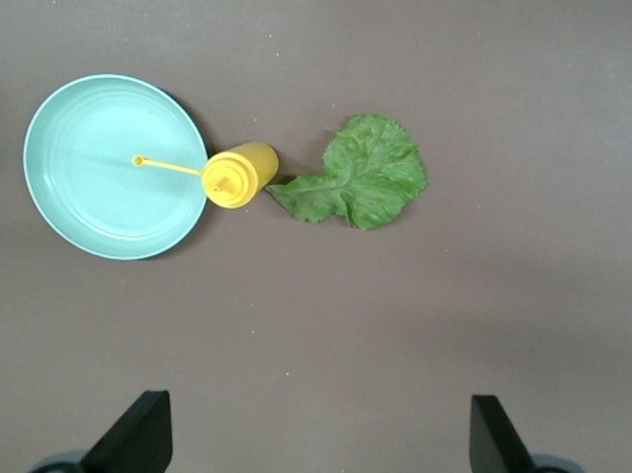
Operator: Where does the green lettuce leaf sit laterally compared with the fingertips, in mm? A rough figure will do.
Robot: Right by 29 mm
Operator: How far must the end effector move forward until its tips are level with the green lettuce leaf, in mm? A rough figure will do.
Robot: Approximately 401 mm
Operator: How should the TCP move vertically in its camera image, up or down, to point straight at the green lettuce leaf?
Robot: Up
